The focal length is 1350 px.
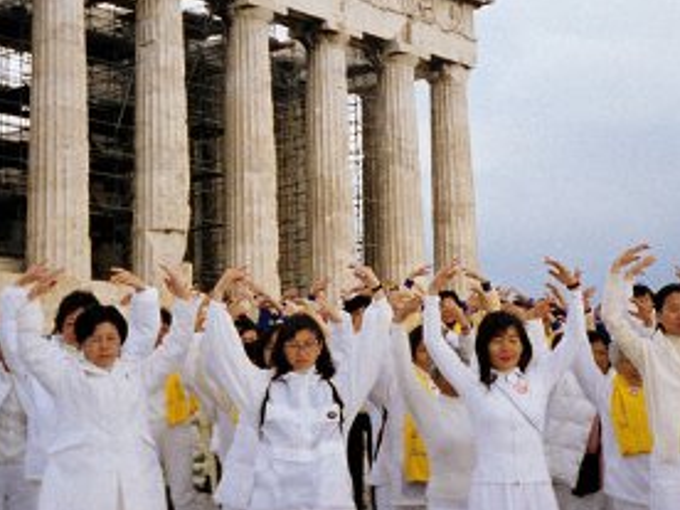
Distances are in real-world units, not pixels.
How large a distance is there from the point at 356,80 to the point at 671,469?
30984mm

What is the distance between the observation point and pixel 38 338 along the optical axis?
7211 mm

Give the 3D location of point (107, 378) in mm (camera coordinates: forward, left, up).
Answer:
(7081, 1188, -623)

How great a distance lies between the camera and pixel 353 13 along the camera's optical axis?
32832 millimetres

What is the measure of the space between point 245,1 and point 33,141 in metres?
6.25

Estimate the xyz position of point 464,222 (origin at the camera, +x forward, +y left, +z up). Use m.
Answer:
(35.71, -3.30, 0.86)

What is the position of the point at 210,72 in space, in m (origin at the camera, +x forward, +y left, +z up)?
(35.83, 3.42, 4.85)

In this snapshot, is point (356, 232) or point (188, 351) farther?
point (356, 232)

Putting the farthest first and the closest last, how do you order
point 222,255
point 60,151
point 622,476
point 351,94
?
point 351,94 > point 222,255 > point 60,151 > point 622,476

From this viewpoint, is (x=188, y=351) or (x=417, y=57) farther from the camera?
(x=417, y=57)

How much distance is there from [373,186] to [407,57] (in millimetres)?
3420

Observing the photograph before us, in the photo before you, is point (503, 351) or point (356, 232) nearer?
point (503, 351)

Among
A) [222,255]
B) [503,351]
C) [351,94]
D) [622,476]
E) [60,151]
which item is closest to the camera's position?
[503,351]

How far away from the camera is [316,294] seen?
8.67m

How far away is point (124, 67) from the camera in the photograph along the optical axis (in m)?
34.1

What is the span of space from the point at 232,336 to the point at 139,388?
1.86 ft

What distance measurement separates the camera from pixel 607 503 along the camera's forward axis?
1011cm

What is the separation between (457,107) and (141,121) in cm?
1100

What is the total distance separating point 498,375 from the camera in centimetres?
697

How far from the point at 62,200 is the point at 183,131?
3.41 m

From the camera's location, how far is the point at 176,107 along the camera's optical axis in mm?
28326

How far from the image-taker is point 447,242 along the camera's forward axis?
117ft

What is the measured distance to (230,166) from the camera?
30221 millimetres
